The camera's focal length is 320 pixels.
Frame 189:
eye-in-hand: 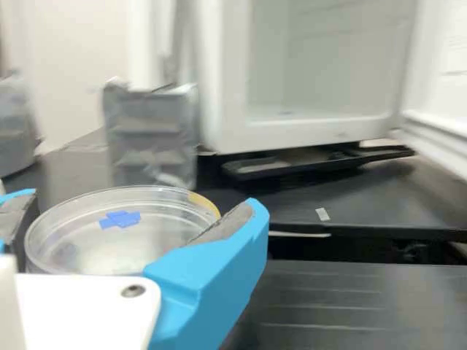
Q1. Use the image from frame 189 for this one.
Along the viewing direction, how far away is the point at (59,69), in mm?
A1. 932 mm.

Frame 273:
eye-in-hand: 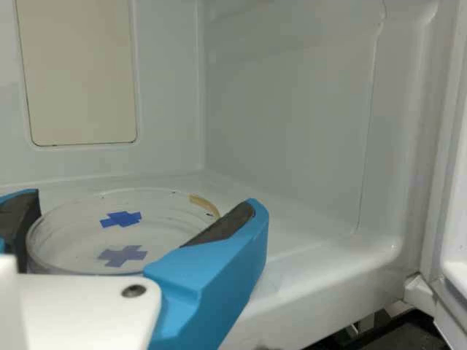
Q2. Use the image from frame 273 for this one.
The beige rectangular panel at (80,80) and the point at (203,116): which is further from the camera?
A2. The point at (203,116).

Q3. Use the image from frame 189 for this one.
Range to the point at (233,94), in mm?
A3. 348 mm.

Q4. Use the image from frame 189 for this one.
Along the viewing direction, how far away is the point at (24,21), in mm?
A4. 897 mm.

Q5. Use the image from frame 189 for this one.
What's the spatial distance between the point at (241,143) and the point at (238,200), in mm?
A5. 73 mm.

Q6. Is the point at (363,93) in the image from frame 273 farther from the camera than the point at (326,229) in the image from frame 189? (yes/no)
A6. No.

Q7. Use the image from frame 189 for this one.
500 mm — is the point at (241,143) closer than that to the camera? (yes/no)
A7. Yes.

